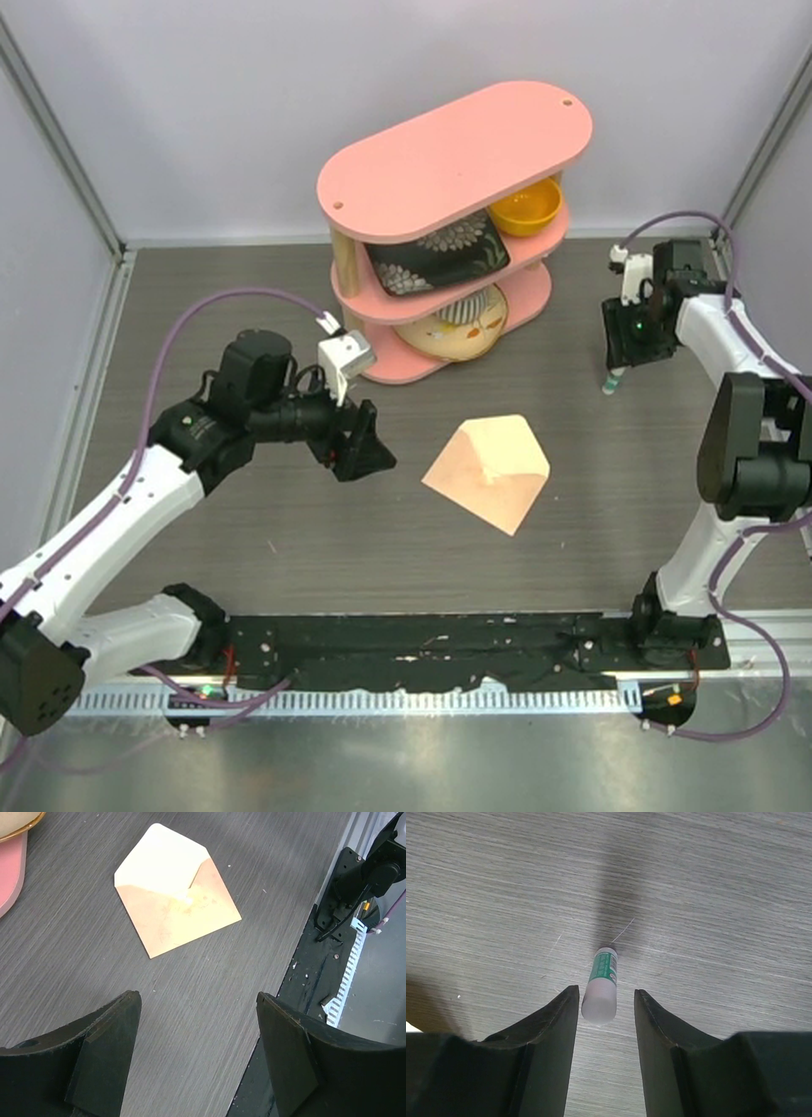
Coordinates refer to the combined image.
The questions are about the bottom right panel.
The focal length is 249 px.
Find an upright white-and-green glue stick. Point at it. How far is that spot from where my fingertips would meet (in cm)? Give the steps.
Where the fingertips would meet: at (605, 994), depth ≈ 14.9 cm
Upright white-and-green glue stick: at (601, 984), depth ≈ 14.7 cm
Ahead = object depth − fingertip depth = 14.7 − 14.9 = -0.2 cm
Right of the fingertips ≈ -0.2 cm
Down from the fingertips ≈ -0.6 cm
Distance = √(ahead² + right² + down²) = √((-0.2)² + (-0.2)² + (-0.6)²) = 0.7 cm
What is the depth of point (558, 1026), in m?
0.093
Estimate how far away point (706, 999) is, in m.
0.225
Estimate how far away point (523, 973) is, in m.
0.222
